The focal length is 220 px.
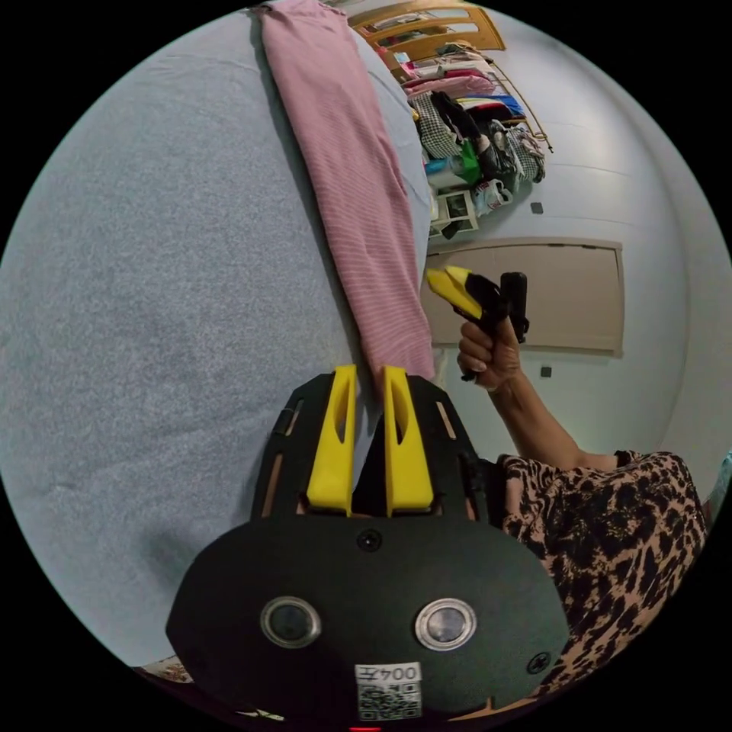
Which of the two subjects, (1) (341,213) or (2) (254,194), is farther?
(1) (341,213)

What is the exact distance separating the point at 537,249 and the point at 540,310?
609 millimetres

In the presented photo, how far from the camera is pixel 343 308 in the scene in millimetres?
210

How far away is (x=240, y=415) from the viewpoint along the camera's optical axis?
0.417 ft

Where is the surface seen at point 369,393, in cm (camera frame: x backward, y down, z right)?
(-25.9, 2.6, 0.1)

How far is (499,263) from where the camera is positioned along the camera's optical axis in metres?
1.761

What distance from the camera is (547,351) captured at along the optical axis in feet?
5.758

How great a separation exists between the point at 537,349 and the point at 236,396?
8.132 ft

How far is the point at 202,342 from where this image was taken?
10.4 cm

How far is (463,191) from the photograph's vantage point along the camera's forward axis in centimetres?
133.4

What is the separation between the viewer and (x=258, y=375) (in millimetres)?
138

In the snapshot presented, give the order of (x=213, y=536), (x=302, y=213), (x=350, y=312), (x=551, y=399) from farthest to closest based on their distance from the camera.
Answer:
(x=551, y=399)
(x=350, y=312)
(x=302, y=213)
(x=213, y=536)

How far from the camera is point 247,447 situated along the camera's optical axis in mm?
131

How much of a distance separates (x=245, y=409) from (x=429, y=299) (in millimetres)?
2407

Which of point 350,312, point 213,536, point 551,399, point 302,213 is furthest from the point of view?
point 551,399

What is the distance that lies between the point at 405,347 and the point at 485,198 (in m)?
1.961

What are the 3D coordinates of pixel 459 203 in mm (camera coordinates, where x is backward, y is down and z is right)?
(-1435, -1472, 794)

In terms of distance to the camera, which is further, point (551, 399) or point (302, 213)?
point (551, 399)

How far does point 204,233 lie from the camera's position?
3.66 inches

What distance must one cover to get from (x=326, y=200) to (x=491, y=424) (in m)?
2.456

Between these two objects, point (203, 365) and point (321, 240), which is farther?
point (321, 240)

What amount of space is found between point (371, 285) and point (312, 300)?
74 millimetres

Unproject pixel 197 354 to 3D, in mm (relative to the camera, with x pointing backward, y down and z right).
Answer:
(-101, -11, -99)
